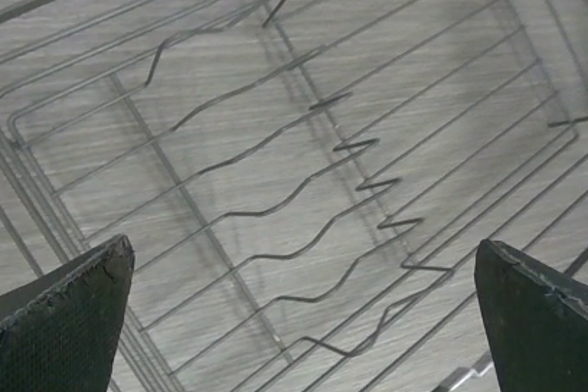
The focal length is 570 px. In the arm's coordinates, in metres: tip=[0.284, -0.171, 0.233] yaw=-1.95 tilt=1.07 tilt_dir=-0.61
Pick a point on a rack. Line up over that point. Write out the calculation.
Rack: at (342, 84)
Spot straight below the gripper: (172, 257)
Gap right in the image ≈ 0.113 m
Gap up in the image ≈ 0.124 m
Image right, in the arm's axes = (cos(yaw), sin(yaw)) = (cos(-1.95), sin(-1.95)) = (-0.370, -0.929)
Image up, in the arm's axes = (-sin(yaw), cos(yaw)) = (0.929, -0.370)
Move = gap right * image right + gap up * image up = 0.113 * (-0.370, -0.929) + 0.124 * (0.929, -0.370) = (0.073, -0.151) m
Goal = tip + move = (0.284, -0.171) + (0.073, -0.151) = (0.357, -0.322) m
Distance to move = sqrt(0.073^2 + (-0.151)^2) = 0.168 m
Lined up to begin with (within 0.02 m)? 0.168 >= 0.02, so no
